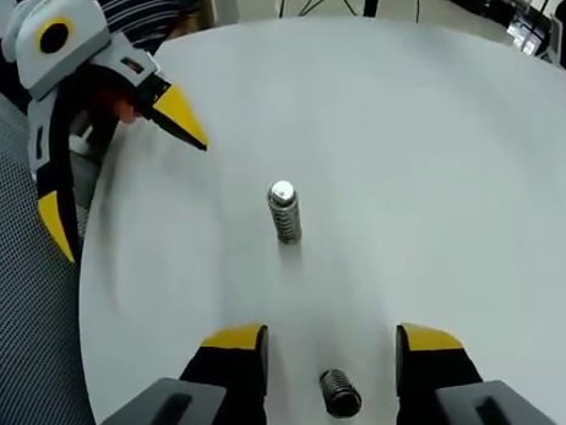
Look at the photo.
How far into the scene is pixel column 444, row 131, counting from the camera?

~8.5 in

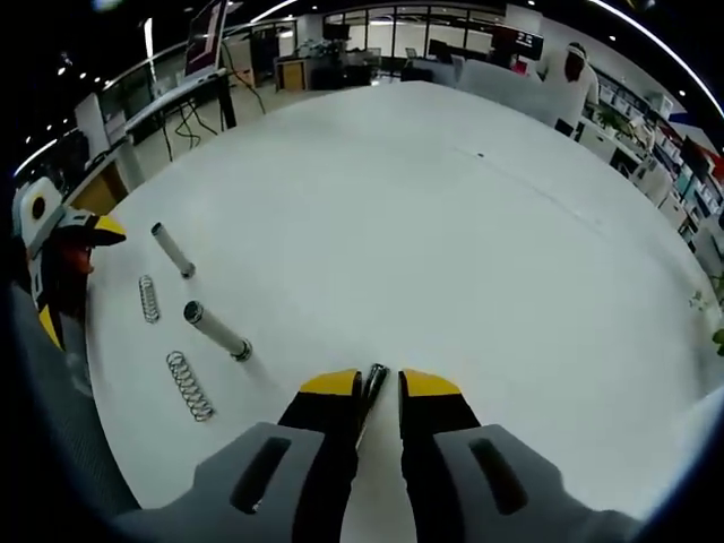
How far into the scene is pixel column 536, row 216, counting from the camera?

~9.2 in

